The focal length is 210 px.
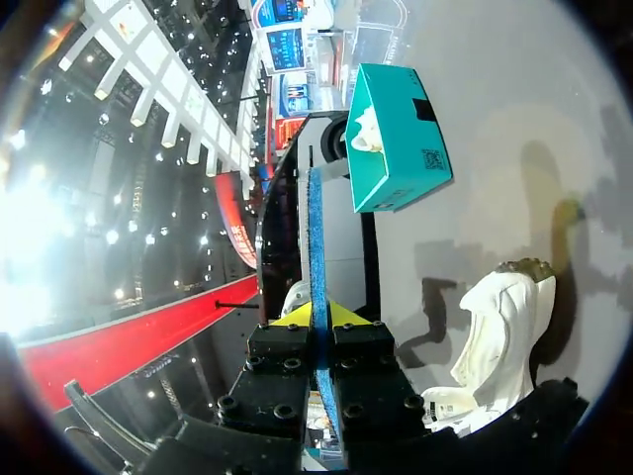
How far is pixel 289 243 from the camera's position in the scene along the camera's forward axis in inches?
108.00

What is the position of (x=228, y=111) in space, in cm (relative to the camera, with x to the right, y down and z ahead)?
(-342.5, -433.7, 642.0)

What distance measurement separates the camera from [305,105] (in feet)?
20.350

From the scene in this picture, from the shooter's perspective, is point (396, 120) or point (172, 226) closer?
point (396, 120)

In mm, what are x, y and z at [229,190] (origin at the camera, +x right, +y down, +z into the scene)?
(-2886, -1183, 6163)

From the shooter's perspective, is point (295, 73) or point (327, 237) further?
point (295, 73)

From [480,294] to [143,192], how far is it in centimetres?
600.6

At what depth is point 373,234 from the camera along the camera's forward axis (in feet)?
8.951

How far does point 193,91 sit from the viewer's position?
469.1 cm

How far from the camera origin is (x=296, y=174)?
277.1 cm

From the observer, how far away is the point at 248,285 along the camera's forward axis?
6732mm

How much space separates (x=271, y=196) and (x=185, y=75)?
571.5 centimetres

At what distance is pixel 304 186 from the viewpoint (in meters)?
2.738

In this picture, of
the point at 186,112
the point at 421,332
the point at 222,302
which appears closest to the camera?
the point at 421,332

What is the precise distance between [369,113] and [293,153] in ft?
8.109

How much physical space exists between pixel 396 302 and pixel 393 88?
693 mm

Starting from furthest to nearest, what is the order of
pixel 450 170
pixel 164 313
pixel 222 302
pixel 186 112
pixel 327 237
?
pixel 222 302 > pixel 186 112 > pixel 164 313 > pixel 327 237 > pixel 450 170

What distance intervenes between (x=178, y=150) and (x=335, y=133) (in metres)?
4.977

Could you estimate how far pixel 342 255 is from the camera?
2.662 metres

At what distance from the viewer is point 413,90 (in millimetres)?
357

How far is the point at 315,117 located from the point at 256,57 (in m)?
6.915

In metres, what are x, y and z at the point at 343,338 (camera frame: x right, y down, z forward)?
(0.009, 0.045, 0.076)
